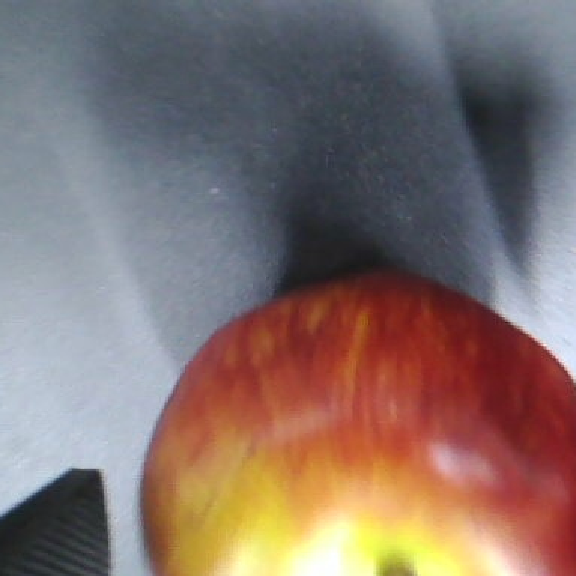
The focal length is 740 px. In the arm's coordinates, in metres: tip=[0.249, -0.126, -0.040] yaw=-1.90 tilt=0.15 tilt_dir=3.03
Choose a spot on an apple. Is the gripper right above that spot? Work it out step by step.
Apple: pixel (375, 472)
Spot straight below the gripper: (369, 526)
Gap right in the image ≈ -0.001 m
Gap up in the image ≈ 0.028 m
Image right, in the arm's axes = (cos(yaw), sin(yaw)) = (cos(-1.90), sin(-1.90)) = (-0.323, -0.946)
Image up, in the arm's axes = (-sin(yaw), cos(yaw)) = (0.946, -0.323)
Move = gap right · image right + gap up · image up = -0.001 · (-0.323, -0.946) + 0.028 · (0.946, -0.323) = (0.027, -0.008) m
Target = tip + move = (0.249, -0.126) + (0.027, -0.008) = (0.276, -0.134) m
Length of the move = √(0.027² + (-0.008)²) = 0.028 m
Lined up (within 0.02 m)? 0.028 ≥ 0.02, so no
